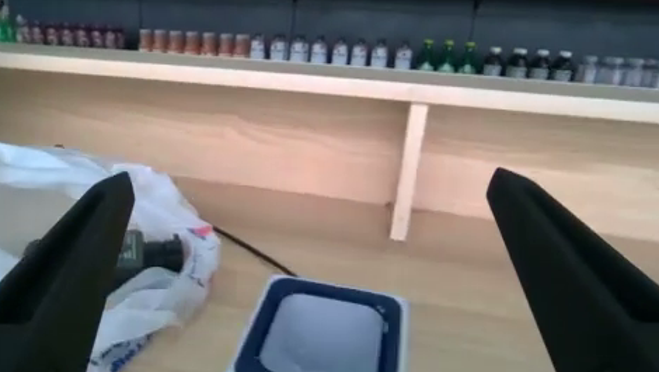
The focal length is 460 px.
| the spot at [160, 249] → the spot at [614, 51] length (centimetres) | 218.6 |
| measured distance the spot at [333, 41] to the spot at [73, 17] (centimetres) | 134.8 |
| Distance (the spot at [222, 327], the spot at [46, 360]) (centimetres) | 34.6 |
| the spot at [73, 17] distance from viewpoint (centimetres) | 226.7 |
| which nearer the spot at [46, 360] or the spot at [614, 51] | spot at [46, 360] |
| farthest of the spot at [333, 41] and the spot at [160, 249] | spot at [333, 41] |
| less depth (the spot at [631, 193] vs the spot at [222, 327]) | spot at [222, 327] |
